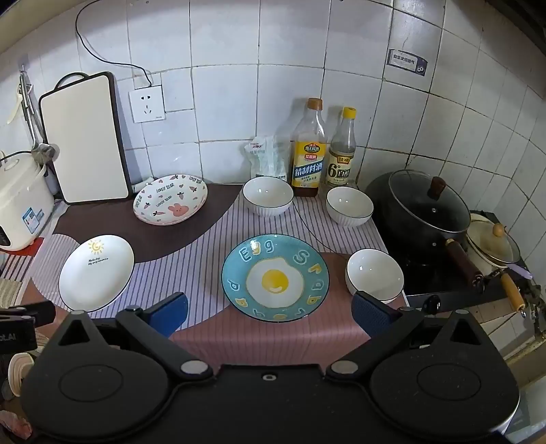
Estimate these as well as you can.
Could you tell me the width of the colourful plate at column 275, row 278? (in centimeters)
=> 20.0 cm.
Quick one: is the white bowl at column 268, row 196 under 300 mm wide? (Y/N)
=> Y.
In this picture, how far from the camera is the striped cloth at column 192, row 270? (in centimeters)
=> 49.3 cm.
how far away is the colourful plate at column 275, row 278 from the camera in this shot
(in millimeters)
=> 491 mm.
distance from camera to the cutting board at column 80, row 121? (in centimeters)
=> 46.3 cm.
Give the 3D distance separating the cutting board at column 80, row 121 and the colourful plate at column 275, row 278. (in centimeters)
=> 63.0 cm.
